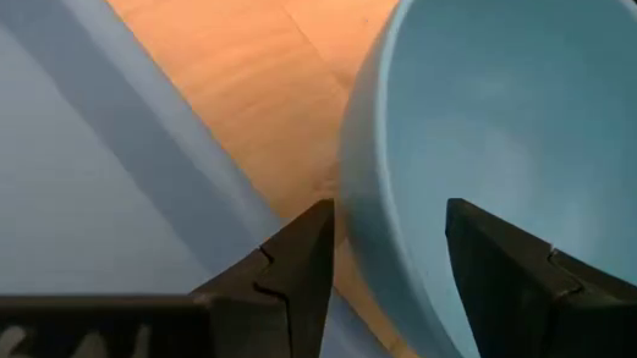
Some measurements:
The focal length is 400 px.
For the fingers to line up with the bowl at (x=532, y=133), the hand should shift 0.07 m right.
Depth-wise, along the approach, the bowl at (x=532, y=133) lies in front of the fingers by 0.07 m.
